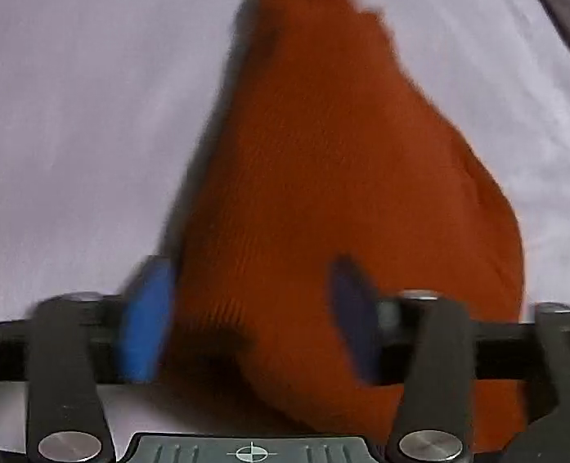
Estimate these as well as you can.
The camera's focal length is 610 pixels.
The range from the camera to the surface at (98,142) is 235 millimetres.
From where the picture was taken, the surface at (311,6) is about 304 millimetres away.
In this image, the surface at (397,118) is behind the surface at (174,402) by roughly 86 millimetres.
Straight-line distance, the surface at (457,86) to the surface at (174,402): 397 millimetres.
Of the surface at (347,457) and the surface at (383,56), the one with the larger depth is the surface at (383,56).
